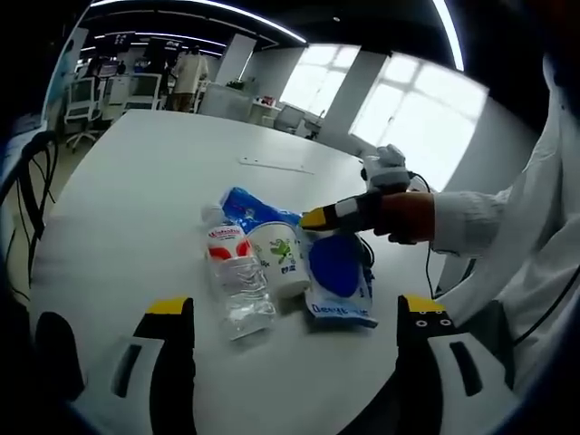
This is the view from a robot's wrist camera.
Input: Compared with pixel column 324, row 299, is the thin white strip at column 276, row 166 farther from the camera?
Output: Yes.
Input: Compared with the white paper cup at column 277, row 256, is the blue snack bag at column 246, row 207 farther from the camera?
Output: Yes.
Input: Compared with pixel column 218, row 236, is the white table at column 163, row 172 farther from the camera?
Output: Yes.
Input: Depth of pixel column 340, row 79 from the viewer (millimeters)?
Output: 2870 mm.
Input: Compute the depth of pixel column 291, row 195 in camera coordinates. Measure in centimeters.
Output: 47.0 cm.
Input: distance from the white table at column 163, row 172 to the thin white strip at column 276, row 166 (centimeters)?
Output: 35.4 cm.
